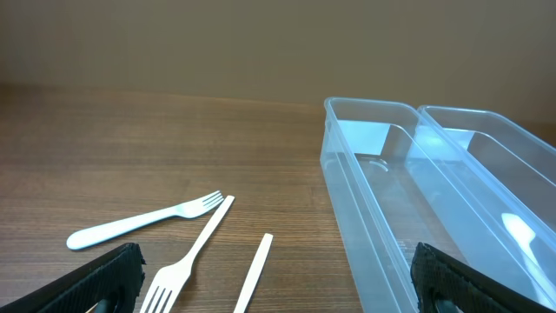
Input: so is the fork handle at (91, 236) left of the tool tip or what
Yes or no?
Output: yes
Input: Tell me whether the container at (406, 203) is left or right of the end effector.
Output: right
Input: Is the gripper going to be short of the container at (406, 203) even after moving 5 inches in the direction it points? Yes or no?
Output: yes
Input: 9 inches forward along the gripper axis — would that still leave it short of the fork handle at (91, 236)? Yes or no?
Output: no
